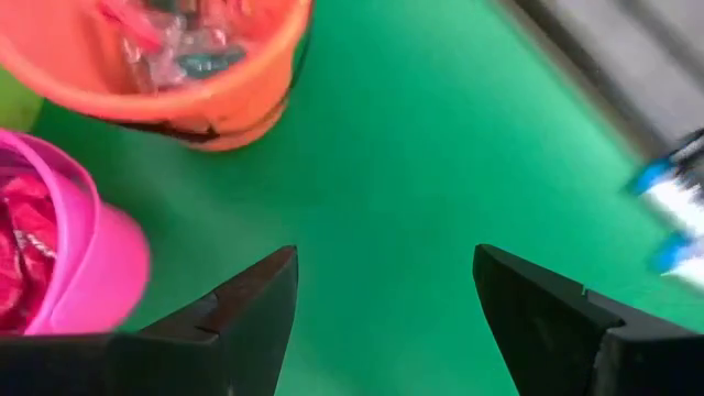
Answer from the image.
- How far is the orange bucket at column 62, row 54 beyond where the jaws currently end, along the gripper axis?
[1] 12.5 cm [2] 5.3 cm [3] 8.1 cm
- [1] 12.5 cm
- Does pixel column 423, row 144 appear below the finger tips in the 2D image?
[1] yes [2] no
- [2] no
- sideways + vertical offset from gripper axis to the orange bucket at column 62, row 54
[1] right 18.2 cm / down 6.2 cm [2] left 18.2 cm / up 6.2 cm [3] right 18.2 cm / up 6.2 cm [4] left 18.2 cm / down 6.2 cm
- [2] left 18.2 cm / up 6.2 cm
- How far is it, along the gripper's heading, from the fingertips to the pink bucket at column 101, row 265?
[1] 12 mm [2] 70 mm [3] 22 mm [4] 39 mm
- [2] 70 mm
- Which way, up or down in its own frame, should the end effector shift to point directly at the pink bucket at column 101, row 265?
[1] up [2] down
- [2] down
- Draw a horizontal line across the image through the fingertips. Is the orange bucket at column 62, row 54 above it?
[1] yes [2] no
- [1] yes
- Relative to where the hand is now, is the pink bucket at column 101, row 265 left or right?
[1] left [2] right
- [1] left
